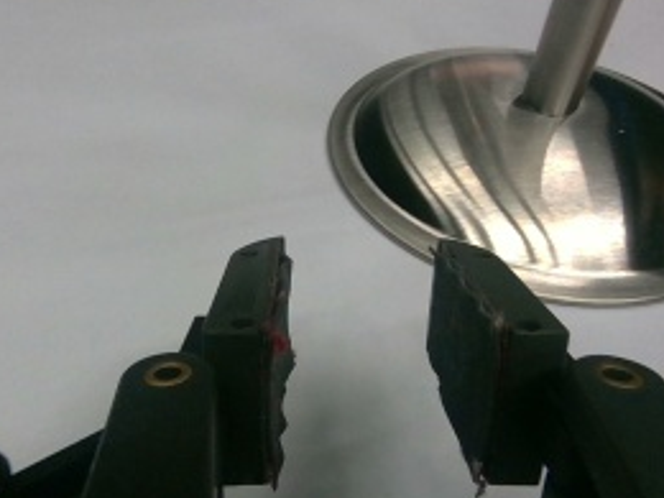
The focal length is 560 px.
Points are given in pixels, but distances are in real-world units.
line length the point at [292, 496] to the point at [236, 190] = 10.4 cm.
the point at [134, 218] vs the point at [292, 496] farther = The point at [134, 218].
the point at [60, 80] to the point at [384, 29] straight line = 15.0 cm.
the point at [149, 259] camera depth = 16.3 cm.
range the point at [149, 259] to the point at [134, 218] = 2.0 cm.
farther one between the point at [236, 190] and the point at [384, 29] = The point at [384, 29].
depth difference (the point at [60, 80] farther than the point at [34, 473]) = 17.0 cm.
